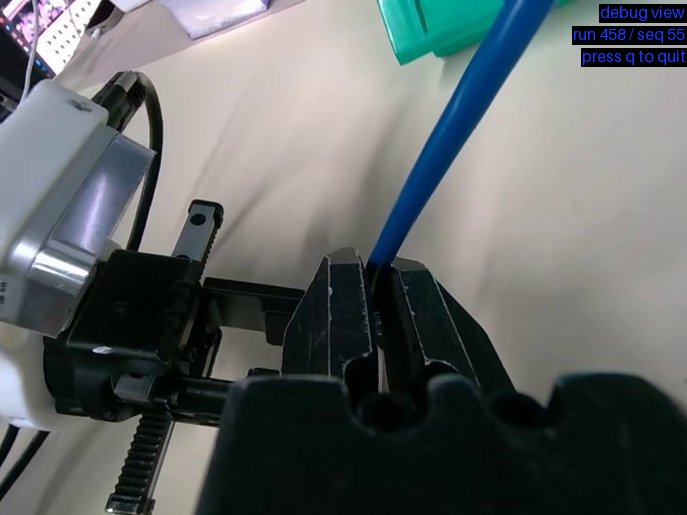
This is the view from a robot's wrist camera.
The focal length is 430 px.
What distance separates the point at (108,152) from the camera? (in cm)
around 9.4 centimeters
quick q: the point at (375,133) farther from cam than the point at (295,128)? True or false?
false
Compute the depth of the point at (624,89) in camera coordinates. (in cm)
around 15.4 centimeters
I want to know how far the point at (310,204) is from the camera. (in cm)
around 22.4 centimeters
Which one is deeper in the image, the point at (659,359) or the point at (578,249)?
the point at (578,249)
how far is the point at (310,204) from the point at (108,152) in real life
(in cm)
around 13.5 centimeters
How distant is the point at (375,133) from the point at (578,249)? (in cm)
around 11.7 centimeters
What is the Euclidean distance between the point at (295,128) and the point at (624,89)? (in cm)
around 16.9 centimeters
